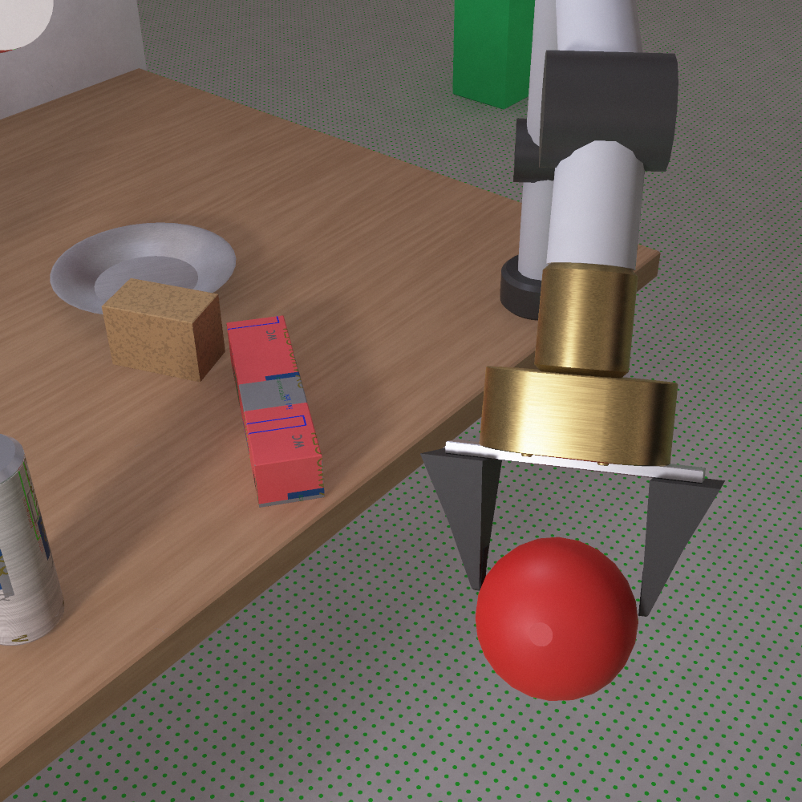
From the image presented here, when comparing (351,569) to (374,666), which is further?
(351,569)

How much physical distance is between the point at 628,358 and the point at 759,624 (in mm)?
1184

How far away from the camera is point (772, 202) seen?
101.58 inches

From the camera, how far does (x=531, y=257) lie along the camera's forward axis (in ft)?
3.195

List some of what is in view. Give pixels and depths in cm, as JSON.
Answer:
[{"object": "box", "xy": [274, 413], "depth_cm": 82.7}]

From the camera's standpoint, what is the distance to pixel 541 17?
0.822 meters

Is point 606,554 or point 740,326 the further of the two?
point 740,326

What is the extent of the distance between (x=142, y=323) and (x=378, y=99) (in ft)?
7.553

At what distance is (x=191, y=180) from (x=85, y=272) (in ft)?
0.720

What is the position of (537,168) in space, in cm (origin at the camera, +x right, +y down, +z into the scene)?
(11.0, -18.7, 91.6)

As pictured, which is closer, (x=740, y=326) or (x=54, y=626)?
(x=54, y=626)

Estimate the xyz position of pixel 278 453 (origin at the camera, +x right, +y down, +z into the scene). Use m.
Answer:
(-0.085, 0.037, 0.790)

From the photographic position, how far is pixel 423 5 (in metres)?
3.701

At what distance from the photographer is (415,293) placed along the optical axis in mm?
1033

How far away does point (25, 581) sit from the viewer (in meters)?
0.676

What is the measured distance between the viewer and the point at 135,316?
90.6 cm

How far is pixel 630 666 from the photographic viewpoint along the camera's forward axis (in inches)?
59.76

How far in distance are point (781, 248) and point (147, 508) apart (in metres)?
1.930
